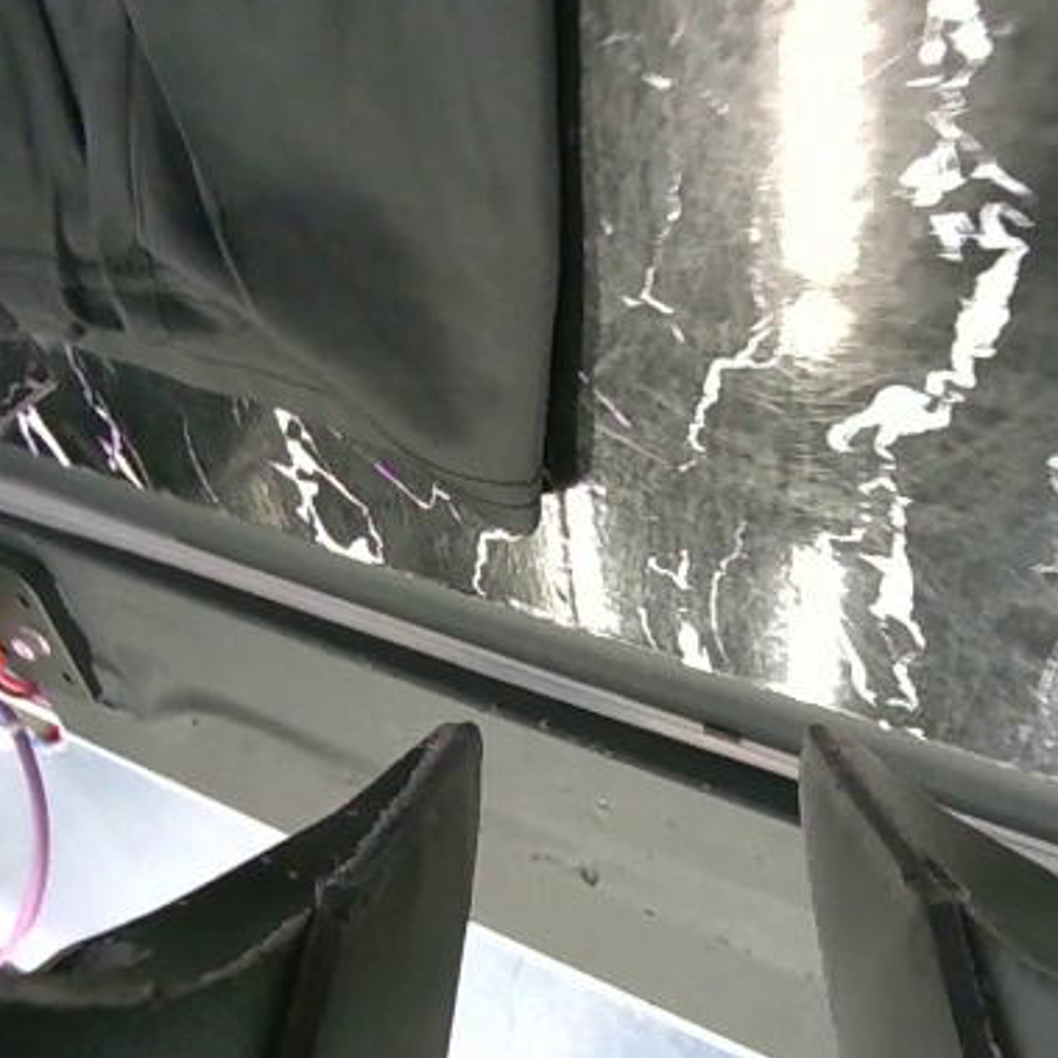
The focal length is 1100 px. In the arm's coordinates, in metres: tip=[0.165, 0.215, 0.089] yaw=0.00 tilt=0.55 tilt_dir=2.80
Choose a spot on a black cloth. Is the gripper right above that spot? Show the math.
Black cloth: pixel (238, 157)
Going straight down, the gripper lands at: (857, 464)
Offset right in the picture ≈ -0.140 m
Offset up in the picture ≈ 0.037 m
Picture right, in the arm's axes = (cos(yaw), sin(yaw)) = (cos(0.00), sin(0.00)) = (1.000, 0.000)
Picture up, in the arm's axes = (-sin(yaw), cos(yaw)) = (0.000, 1.000)
Move = offset right × picture right + offset up × picture up = -0.140 × (1.000, 0.000) + 0.037 × (0.000, 1.000) = (-0.140, 0.037) m
Goal = tip + move = (0.165, 0.215) + (-0.140, 0.037) = (0.025, 0.252) m
Distance to move = √((-0.140)² + 0.037²) = 0.145 m
Lined up (within 0.02 m)? 0.145 ≥ 0.02, so no
